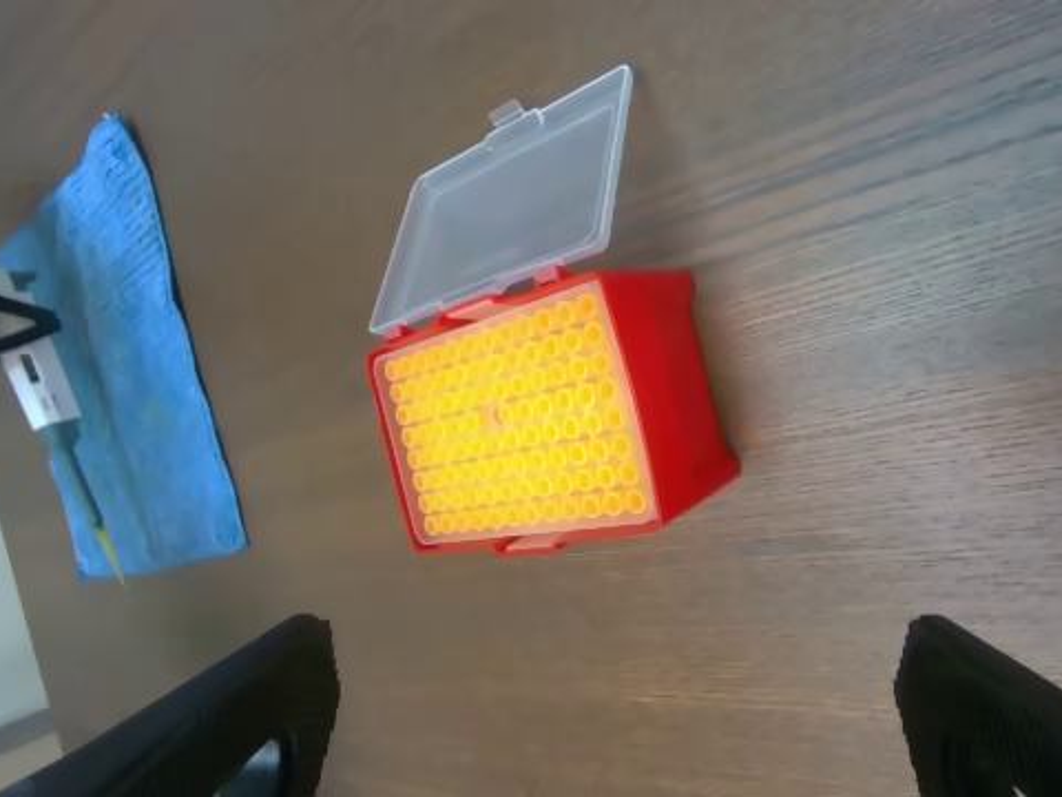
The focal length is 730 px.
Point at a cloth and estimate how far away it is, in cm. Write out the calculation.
Position in the image: (144, 353)
Edges: (58, 185), (161, 570)
Size in the image = sqrt((161 - 58)^2 + (570 - 185)^2) = 399 px
True size ≈ 30.9 cm
Distance = focal length * true size / size in the image = 730 * 30.9 / 399 = 56.5 cm
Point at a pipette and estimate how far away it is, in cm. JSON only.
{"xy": [40, 388], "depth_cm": 53.2}
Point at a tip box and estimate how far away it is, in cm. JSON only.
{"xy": [543, 421], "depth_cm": 24.9}
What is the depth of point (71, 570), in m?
0.68
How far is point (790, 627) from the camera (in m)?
0.27
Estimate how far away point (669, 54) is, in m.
0.26
